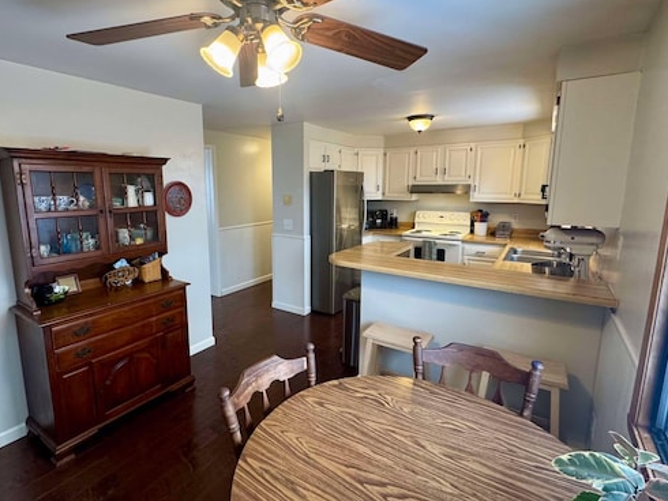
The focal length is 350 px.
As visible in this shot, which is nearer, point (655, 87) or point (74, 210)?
point (655, 87)

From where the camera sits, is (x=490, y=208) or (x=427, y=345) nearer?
(x=427, y=345)

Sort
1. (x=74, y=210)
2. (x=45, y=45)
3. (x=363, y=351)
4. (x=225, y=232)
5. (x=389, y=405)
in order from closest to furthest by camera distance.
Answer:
(x=389, y=405), (x=45, y=45), (x=74, y=210), (x=363, y=351), (x=225, y=232)

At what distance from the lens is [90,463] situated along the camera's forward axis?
1911 millimetres

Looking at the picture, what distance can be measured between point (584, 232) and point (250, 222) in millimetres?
3963

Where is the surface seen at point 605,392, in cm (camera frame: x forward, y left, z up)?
(184, -128, -68)

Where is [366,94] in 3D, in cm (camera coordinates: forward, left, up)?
(276, -23, 123)

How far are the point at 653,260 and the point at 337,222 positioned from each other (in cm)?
300

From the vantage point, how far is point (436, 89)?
8.85 feet

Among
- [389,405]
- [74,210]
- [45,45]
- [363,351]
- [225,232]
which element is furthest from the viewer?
[225,232]

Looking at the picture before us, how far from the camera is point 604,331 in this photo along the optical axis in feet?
6.56

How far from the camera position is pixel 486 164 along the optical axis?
4.60 metres

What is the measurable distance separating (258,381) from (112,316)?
1.28 metres

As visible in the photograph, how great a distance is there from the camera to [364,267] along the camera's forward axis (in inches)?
93.0

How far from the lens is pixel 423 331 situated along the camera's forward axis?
8.09 feet

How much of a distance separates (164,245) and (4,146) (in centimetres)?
111

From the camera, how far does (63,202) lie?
6.55 ft

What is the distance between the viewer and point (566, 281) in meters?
2.10

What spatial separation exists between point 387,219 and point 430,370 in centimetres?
333

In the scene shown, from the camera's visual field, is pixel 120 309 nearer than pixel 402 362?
Yes

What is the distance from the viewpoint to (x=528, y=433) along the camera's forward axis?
4.06 feet

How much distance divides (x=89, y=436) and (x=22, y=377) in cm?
59

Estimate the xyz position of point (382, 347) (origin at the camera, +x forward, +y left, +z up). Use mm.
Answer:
(2714, -343, -729)
